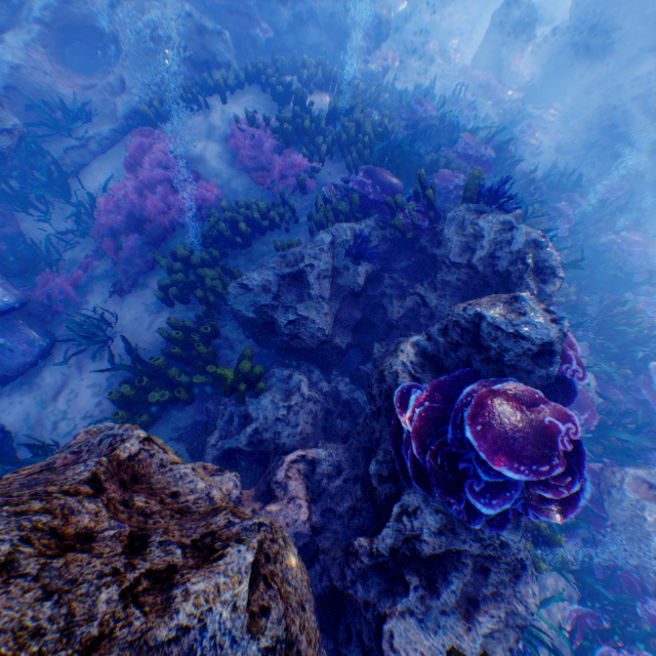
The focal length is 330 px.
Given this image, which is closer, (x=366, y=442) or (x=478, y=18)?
(x=366, y=442)

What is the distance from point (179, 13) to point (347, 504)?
37.5 feet

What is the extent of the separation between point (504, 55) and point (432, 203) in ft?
56.8

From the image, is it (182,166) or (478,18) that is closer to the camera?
(182,166)

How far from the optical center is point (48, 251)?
7434mm

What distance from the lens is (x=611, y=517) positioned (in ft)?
18.1

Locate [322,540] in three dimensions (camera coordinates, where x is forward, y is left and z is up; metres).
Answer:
(3.22, 0.06, -2.09)

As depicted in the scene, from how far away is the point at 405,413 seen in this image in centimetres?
316

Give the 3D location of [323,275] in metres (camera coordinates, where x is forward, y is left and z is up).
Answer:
(4.79, 0.07, 0.77)

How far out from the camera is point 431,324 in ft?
15.9

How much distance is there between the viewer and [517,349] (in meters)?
3.27

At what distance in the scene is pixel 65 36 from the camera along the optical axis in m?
8.49

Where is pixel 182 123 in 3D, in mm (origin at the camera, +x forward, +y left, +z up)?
(8172, 3614, 5095)

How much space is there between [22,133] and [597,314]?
43.3 ft

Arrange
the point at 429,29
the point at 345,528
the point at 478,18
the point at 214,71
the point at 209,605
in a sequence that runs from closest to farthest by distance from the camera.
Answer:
the point at 209,605, the point at 345,528, the point at 214,71, the point at 429,29, the point at 478,18

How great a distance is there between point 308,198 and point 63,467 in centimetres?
681

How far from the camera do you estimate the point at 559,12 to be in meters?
27.8

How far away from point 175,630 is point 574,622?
678 cm

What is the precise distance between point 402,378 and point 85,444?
108 inches

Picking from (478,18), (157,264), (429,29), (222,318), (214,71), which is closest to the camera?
(222,318)

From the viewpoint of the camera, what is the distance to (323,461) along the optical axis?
3.83 m

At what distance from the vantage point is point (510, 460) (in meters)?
2.48

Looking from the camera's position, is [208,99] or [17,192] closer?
[17,192]
